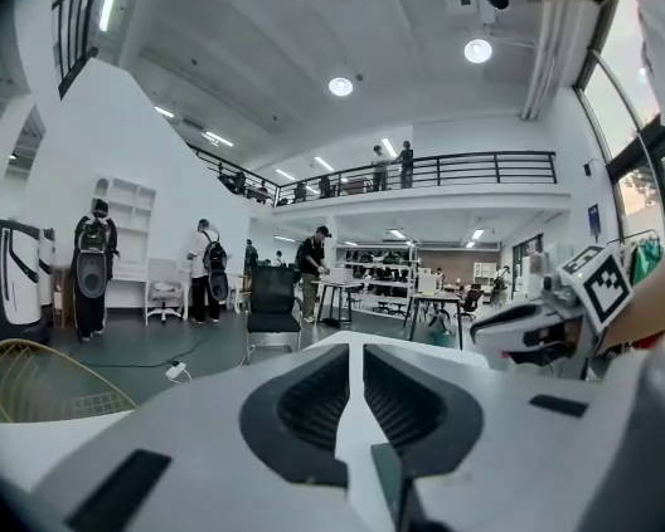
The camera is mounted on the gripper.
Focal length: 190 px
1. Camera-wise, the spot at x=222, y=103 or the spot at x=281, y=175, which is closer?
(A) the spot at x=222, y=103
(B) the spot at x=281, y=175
A
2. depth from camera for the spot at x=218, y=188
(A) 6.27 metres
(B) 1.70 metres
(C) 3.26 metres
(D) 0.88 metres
C
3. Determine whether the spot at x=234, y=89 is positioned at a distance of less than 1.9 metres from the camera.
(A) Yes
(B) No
B
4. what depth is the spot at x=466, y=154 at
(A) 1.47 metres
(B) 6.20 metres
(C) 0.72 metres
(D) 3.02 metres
D
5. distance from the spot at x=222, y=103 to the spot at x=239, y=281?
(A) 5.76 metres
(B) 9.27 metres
A
